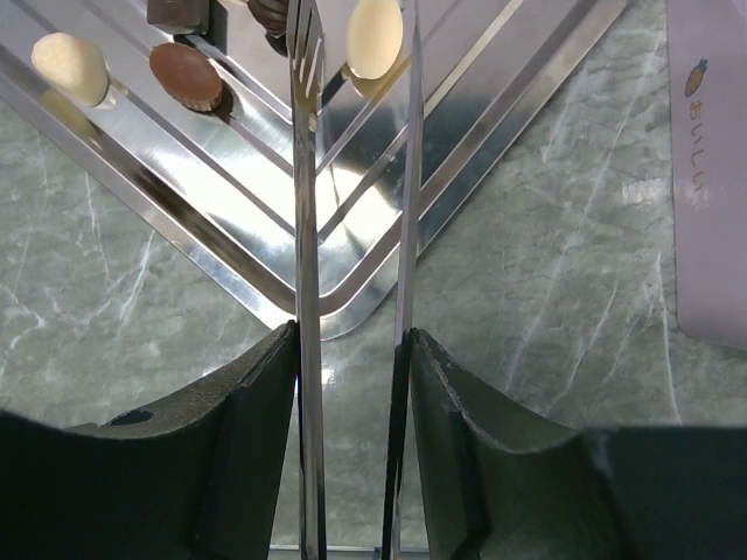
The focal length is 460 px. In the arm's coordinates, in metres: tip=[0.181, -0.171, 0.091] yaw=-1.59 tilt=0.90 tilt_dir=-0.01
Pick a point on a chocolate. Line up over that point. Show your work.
Chocolate: at (184, 72)
Spot straight below the gripper: (362, 321)
Offset right in the image ≈ -0.086 m
Offset up in the image ≈ 0.118 m
Image right, in the arm's axes = (cos(yaw), sin(yaw)) = (cos(-1.59), sin(-1.59)) = (-0.019, -1.000)
Image up, in the arm's axes = (-sin(yaw), cos(yaw)) = (1.000, -0.019)
Move = offset right * image right + offset up * image up = -0.086 * (-0.019, -1.000) + 0.118 * (1.000, -0.019) = (0.120, 0.084) m
New position = tip + move = (0.181, -0.171) + (0.120, 0.084) = (0.301, -0.087) m
Length of the move = sqrt(0.120^2 + 0.084^2) = 0.146 m
Lined up already (within 0.02 m)? 0.146 >= 0.02, so no
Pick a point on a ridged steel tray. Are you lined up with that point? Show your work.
Ridged steel tray: at (206, 180)
Spot straight below the gripper: (362, 321)
Offset right in the image ≈ -0.082 m
Offset up in the image ≈ 0.071 m
Image right, in the arm's axes = (cos(yaw), sin(yaw)) = (cos(-1.59), sin(-1.59)) = (-0.019, -1.000)
Image up, in the arm's axes = (-sin(yaw), cos(yaw)) = (1.000, -0.019)
Move = offset right * image right + offset up * image up = -0.082 * (-0.019, -1.000) + 0.071 * (1.000, -0.019) = (0.073, 0.081) m
New position = tip + move = (0.181, -0.171) + (0.073, 0.081) = (0.254, -0.090) m
Length of the move = sqrt(0.073^2 + 0.081^2) = 0.109 m
Lined up (within 0.02 m)? 0.109 >= 0.02, so no
